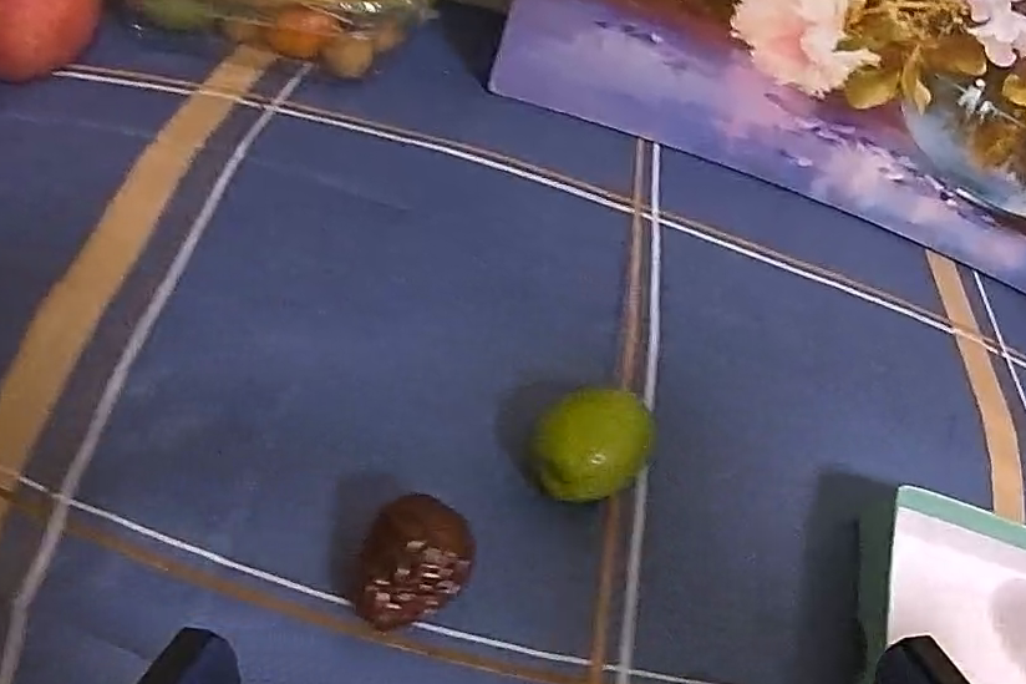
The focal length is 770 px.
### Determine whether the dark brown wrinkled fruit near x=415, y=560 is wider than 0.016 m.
yes

